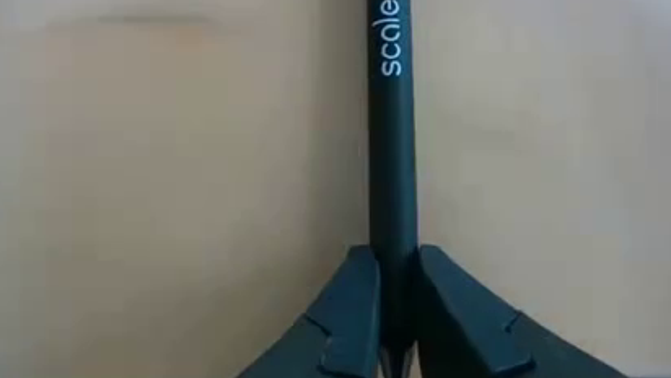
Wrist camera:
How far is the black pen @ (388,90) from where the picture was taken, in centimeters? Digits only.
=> 10.4
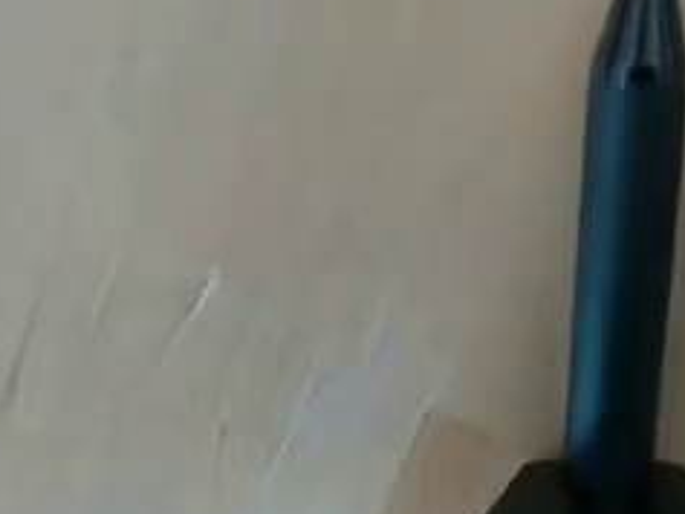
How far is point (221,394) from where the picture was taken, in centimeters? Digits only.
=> 10.0
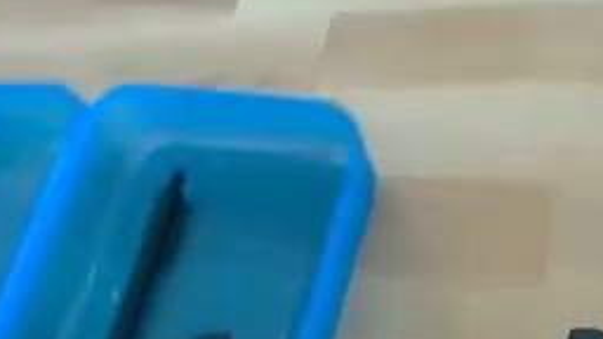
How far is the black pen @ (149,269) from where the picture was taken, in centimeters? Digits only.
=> 34.1
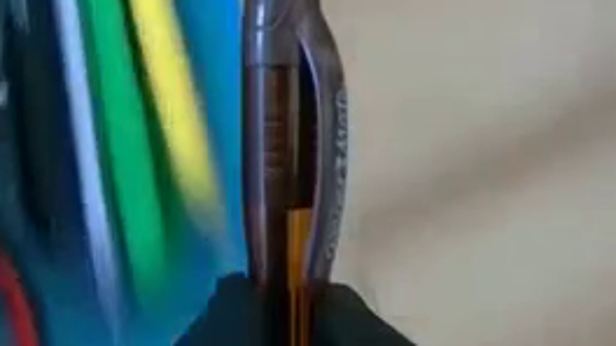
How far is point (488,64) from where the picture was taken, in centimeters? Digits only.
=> 29.5
